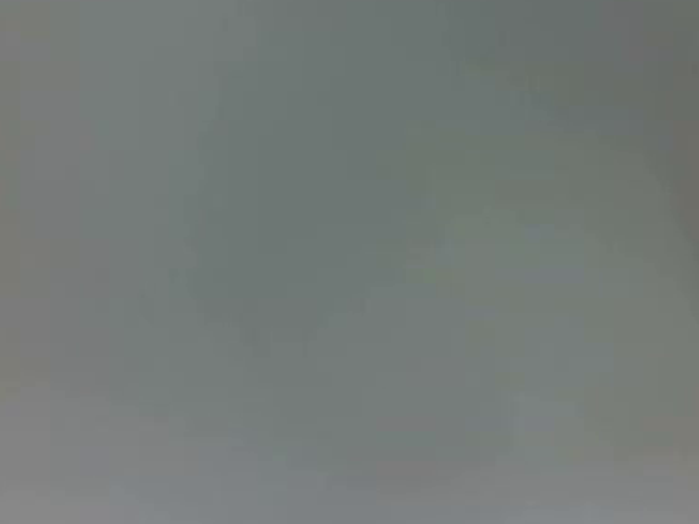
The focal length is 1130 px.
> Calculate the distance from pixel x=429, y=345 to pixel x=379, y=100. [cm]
The estimated distance from pixel x=379, y=100 to pixel x=429, y=345 is 5.2 cm.
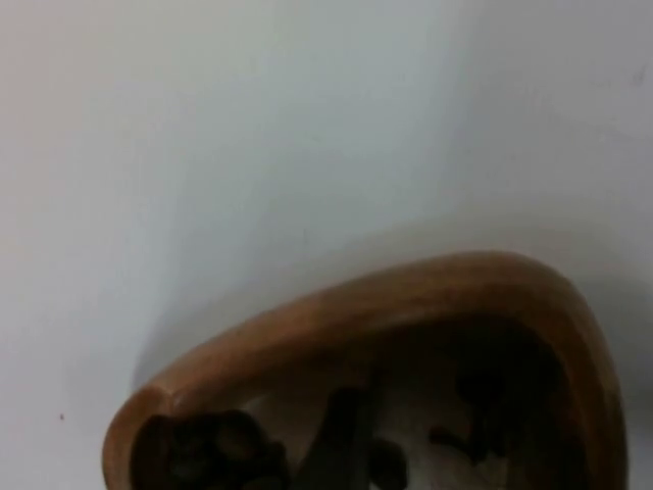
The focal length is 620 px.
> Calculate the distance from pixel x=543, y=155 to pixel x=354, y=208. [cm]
The estimated distance from pixel x=354, y=208 to pixel x=543, y=155 is 3.9 cm.
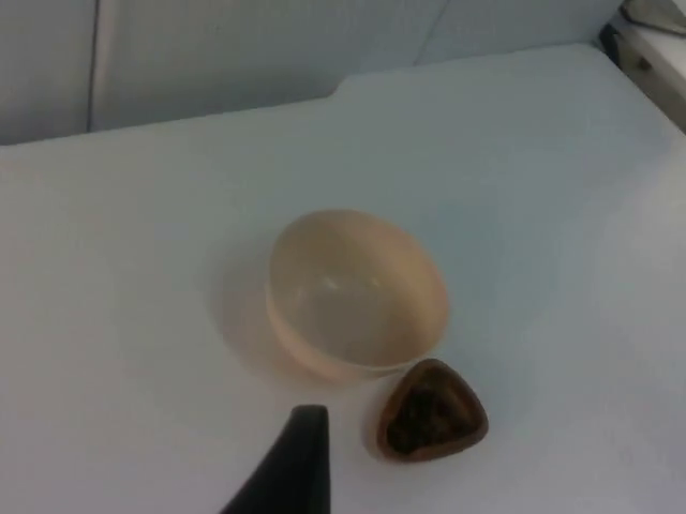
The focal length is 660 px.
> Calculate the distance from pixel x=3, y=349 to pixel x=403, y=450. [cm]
The estimated distance from pixel x=403, y=450 to pixel x=3, y=349 is 28.5 cm.
